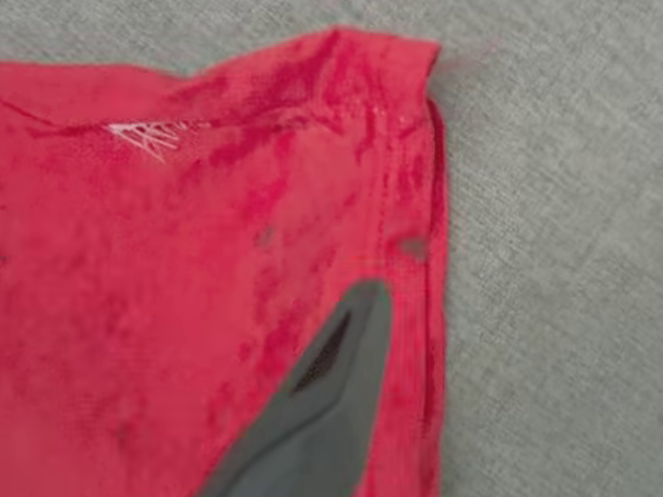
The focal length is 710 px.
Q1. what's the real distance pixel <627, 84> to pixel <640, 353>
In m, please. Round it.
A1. 0.08

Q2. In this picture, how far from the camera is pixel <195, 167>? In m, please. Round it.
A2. 0.20

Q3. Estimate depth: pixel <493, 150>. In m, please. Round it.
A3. 0.19

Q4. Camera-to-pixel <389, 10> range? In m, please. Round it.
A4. 0.20

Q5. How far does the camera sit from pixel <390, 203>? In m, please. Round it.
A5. 0.19

